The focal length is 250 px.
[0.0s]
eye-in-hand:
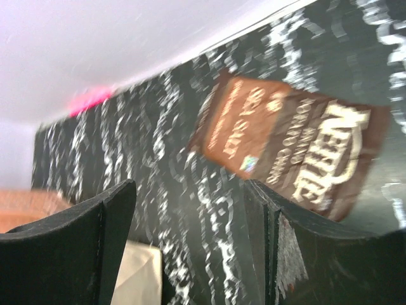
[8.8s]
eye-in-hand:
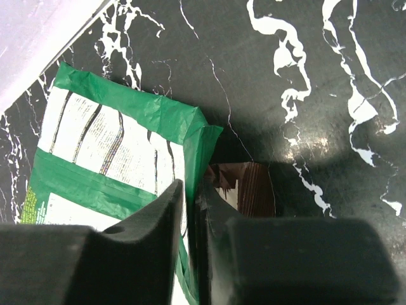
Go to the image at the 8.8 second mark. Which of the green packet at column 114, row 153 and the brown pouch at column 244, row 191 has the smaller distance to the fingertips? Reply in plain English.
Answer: The answer is the brown pouch.
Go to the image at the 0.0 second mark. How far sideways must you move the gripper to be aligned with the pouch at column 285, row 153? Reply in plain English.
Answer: 13.5 cm right, more or less.
